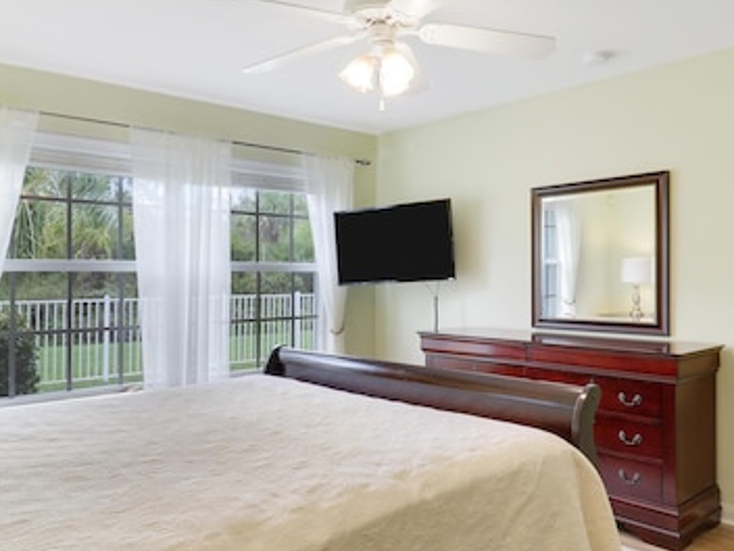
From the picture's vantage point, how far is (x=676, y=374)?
2827 mm

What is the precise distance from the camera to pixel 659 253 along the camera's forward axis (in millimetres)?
3394

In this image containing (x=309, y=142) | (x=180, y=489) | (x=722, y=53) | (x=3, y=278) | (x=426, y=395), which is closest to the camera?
(x=180, y=489)

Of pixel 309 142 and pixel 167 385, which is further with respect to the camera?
pixel 309 142

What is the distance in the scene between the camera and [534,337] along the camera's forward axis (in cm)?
364

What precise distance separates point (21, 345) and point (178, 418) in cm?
184

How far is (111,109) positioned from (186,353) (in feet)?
4.85

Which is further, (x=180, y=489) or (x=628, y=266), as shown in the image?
(x=628, y=266)

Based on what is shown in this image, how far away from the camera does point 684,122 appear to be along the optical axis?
10.9 ft

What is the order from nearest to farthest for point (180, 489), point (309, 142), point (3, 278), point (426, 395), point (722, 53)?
point (180, 489) < point (426, 395) < point (722, 53) < point (3, 278) < point (309, 142)

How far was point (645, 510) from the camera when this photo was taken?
2.93 meters

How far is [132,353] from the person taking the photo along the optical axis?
4.11 metres

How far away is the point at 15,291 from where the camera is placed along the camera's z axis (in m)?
3.78

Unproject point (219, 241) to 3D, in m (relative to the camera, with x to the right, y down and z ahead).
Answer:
(-0.91, -0.21, 4.24)

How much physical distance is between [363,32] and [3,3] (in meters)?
1.57

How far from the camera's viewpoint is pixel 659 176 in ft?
11.1

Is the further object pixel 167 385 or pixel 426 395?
pixel 167 385

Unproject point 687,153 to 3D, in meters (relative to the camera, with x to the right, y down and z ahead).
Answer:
(1.68, -0.64, 3.30)

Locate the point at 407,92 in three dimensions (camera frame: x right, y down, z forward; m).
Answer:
(0.16, -0.68, 2.48)

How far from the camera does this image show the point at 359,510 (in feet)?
4.84

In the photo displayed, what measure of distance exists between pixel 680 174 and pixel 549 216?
0.83 m

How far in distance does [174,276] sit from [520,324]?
7.10 feet

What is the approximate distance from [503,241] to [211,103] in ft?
6.77
